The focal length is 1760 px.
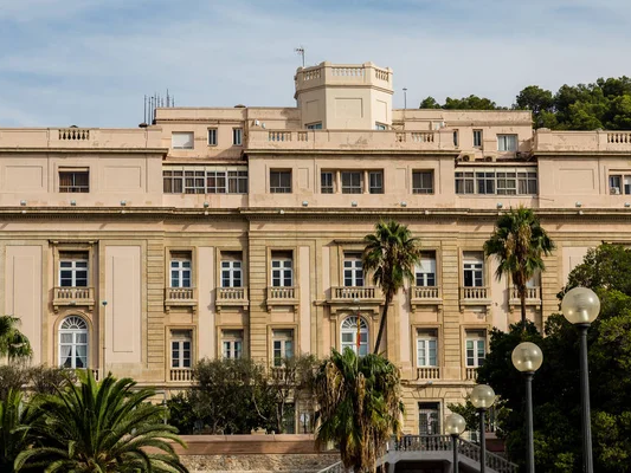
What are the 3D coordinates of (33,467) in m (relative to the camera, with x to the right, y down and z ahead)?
(-9.86, 8.10, 61.46)

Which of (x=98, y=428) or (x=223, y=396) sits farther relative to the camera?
(x=223, y=396)

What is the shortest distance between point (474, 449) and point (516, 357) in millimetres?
38826

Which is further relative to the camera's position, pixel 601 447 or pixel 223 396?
pixel 223 396

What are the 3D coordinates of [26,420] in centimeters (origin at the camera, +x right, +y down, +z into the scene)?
(-1038, 661, 6308)

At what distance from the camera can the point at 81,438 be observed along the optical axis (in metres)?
62.3

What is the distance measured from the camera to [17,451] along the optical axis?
62.2 m

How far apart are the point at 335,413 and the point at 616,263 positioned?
14.2 m

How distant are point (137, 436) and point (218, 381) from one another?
14.5 m

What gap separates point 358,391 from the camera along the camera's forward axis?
62632 millimetres

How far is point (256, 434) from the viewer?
73.9 metres

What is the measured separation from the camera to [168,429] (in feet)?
212

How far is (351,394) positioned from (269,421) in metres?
17.7

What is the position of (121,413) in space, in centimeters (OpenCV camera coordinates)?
(-700, 638, 6331)

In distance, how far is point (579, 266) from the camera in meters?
71.4

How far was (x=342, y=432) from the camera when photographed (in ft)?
205

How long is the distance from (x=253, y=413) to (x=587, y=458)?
5132cm

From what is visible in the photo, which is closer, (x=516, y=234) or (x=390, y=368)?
(x=390, y=368)

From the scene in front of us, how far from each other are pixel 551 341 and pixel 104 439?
60.4ft

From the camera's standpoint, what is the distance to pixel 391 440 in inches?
2850

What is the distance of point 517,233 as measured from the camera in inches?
3085
